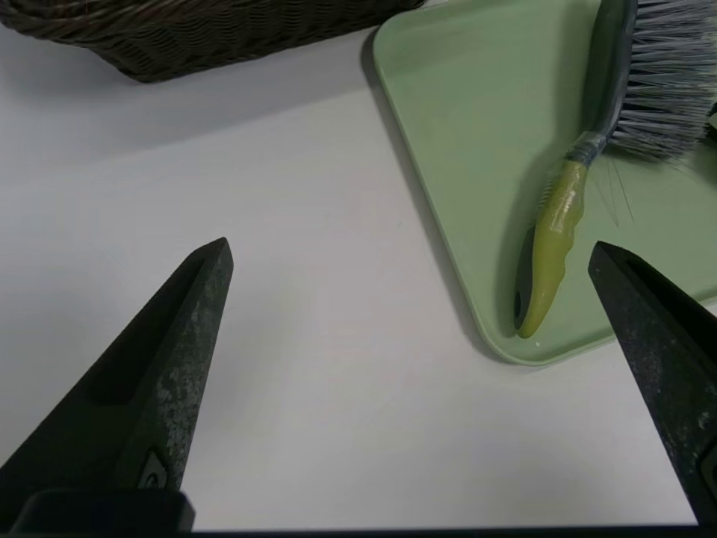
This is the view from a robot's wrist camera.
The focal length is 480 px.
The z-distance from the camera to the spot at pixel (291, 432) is twenty-nine centimetres.
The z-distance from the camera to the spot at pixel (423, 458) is twenty-nine centimetres.
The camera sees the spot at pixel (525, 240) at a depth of thirty centimetres.
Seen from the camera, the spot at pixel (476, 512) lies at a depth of twenty-eight centimetres.
